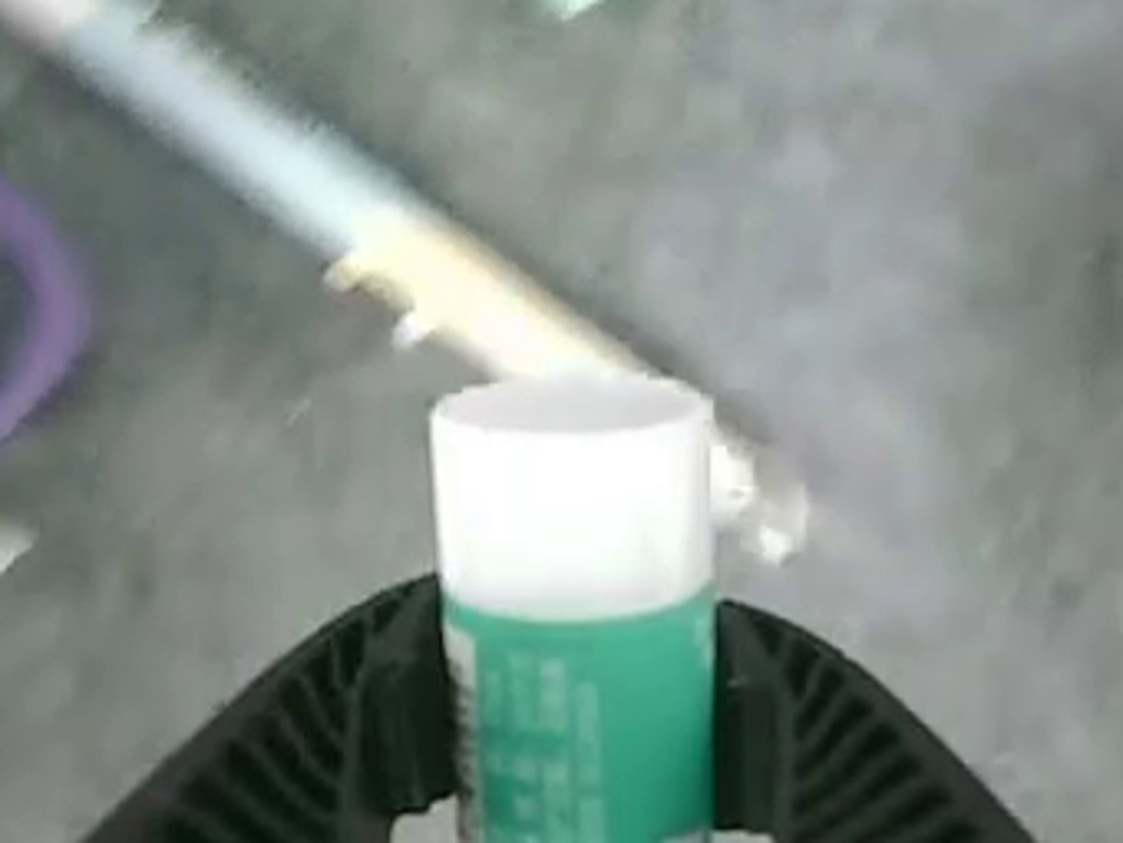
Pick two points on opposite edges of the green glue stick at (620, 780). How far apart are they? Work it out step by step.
Physical size ~ 2.0 cm
Endpoints: (459, 785), (710, 778)
Size in the image = sqrt((710 - 459)**2 + (785 - 778)**2) = 251 px
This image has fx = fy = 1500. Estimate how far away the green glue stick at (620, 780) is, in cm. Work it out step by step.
Depth = focal length * physical size / size in the image = 1500 * 2.0 / 251 = 12.0 cm
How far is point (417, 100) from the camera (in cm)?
22.6
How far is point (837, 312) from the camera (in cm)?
23.6
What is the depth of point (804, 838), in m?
0.102
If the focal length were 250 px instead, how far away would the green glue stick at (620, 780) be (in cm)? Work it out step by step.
Depth = focal length * physical size / size in the image = 250 * 2.0 / 251 = 2.0 cm
